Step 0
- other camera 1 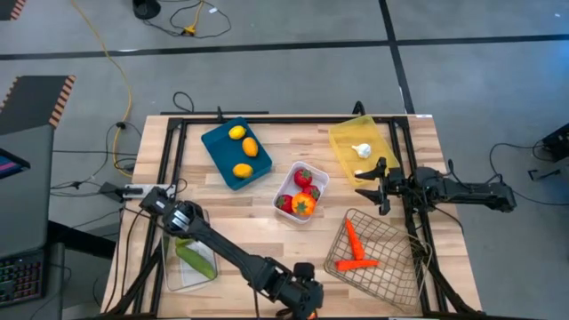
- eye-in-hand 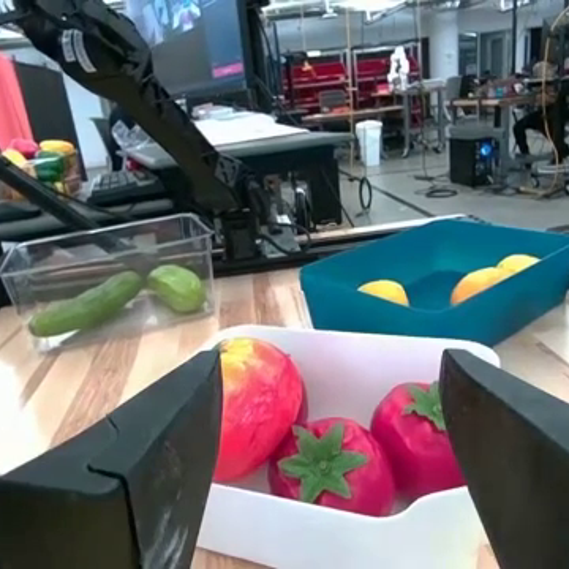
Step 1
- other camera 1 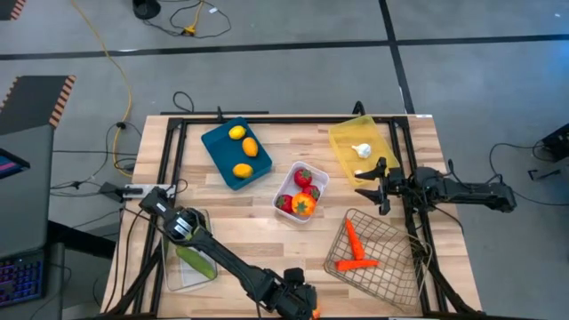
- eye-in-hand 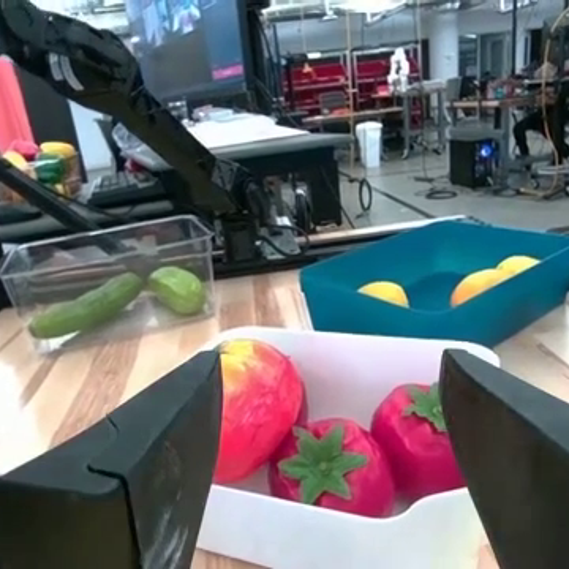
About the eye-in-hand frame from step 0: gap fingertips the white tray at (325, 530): 164 mm
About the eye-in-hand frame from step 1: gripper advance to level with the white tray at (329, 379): 221 mm
